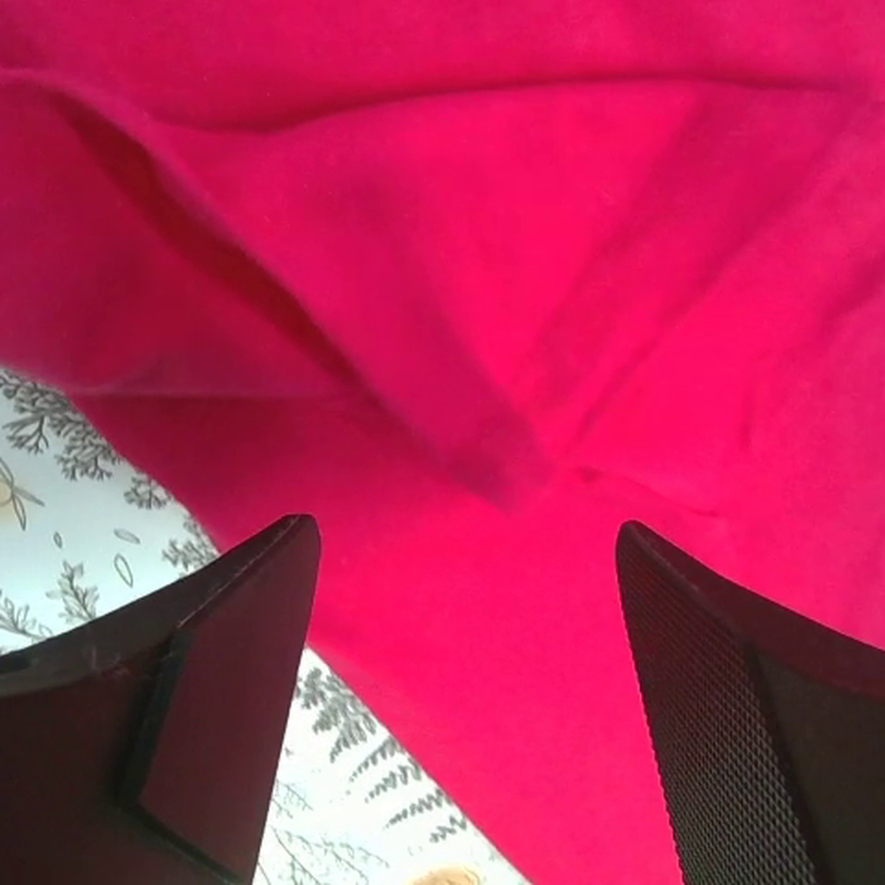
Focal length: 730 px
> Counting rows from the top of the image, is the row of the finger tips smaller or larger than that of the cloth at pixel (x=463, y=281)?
larger
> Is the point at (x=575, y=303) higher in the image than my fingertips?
yes
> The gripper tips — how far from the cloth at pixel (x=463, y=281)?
about 5.8 centimeters
